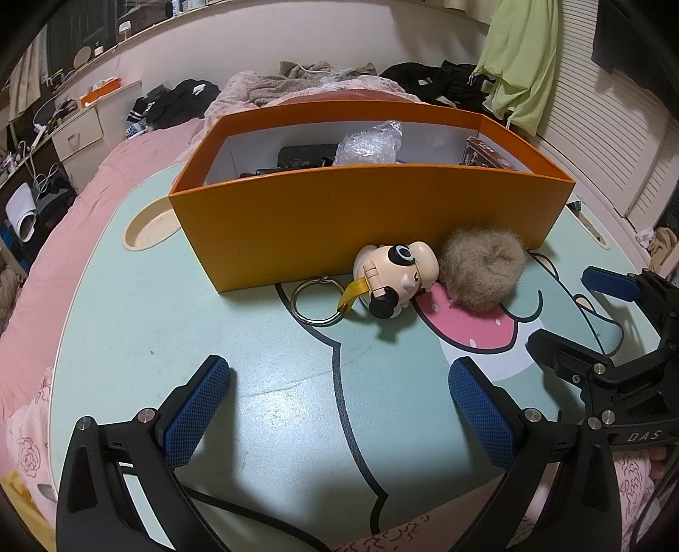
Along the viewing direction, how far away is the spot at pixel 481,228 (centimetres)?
12.9
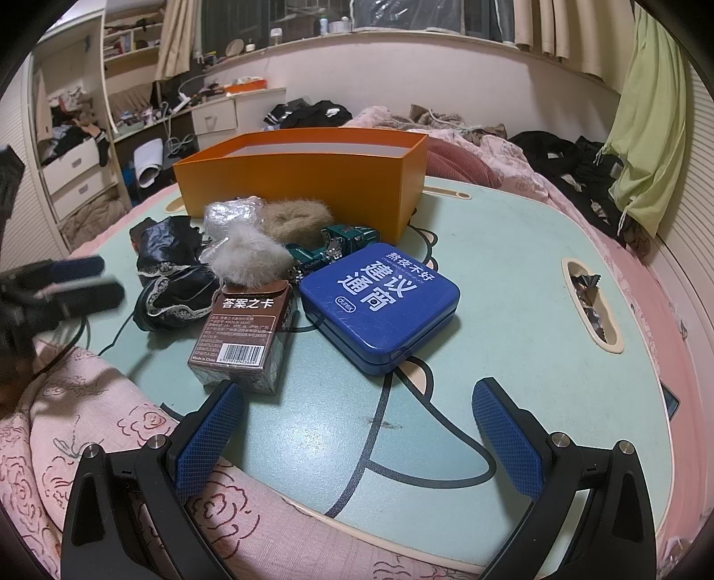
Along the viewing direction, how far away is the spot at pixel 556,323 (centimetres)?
14.1
